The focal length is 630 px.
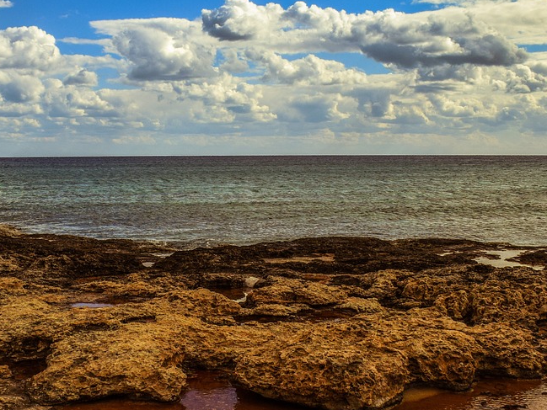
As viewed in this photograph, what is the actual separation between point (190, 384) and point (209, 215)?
3160cm

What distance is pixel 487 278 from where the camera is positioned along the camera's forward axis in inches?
676

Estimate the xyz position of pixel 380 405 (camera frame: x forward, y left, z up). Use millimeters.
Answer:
(9418, -1562, -2987)

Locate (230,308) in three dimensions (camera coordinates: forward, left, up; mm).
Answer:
(14019, 989, -2346)

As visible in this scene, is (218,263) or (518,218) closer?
(218,263)

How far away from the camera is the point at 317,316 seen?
569 inches

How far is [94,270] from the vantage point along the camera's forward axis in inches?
752

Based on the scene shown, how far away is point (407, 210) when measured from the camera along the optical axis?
1801 inches

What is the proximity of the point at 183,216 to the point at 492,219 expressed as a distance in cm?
1913

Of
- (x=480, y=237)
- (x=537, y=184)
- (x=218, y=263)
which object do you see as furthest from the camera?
(x=537, y=184)

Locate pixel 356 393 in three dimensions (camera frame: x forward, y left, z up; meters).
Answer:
(9.17, -1.17, -2.75)

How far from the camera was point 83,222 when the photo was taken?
3740 centimetres

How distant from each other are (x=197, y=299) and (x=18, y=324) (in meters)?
4.18

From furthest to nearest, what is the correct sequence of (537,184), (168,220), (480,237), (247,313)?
1. (537,184)
2. (168,220)
3. (480,237)
4. (247,313)

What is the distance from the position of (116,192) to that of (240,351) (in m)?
55.7

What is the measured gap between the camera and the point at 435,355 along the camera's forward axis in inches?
413

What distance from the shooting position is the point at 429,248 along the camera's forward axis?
85.7ft

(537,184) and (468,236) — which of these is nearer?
(468,236)

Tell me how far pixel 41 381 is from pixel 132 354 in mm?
1461

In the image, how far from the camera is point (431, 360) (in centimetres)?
1045

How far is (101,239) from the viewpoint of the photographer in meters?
28.7

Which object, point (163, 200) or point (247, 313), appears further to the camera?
point (163, 200)

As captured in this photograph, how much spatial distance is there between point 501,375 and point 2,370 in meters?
8.44
